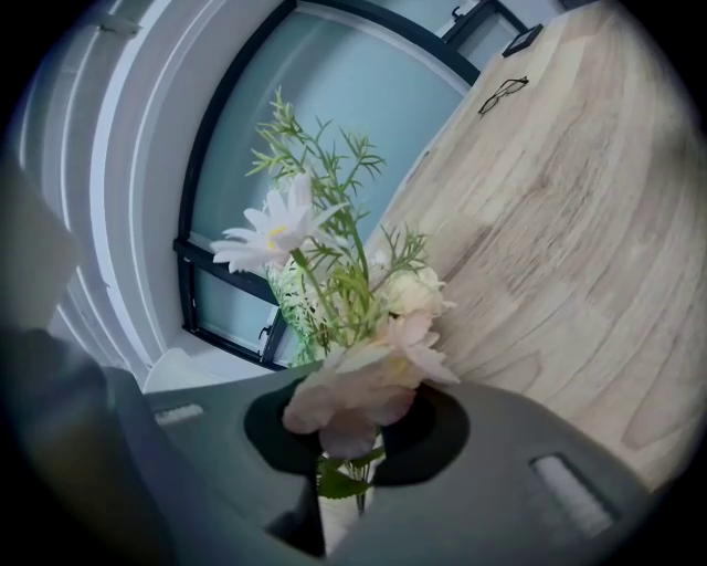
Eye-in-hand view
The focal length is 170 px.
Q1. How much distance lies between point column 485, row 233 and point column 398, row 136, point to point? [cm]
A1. 85.4 centimeters

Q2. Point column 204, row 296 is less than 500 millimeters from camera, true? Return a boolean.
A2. false

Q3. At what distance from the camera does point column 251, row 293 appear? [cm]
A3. 100.5 centimeters

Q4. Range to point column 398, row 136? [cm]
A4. 66.8 centimeters

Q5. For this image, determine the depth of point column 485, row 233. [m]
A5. 0.142 meters

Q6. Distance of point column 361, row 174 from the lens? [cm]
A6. 76.7 centimeters

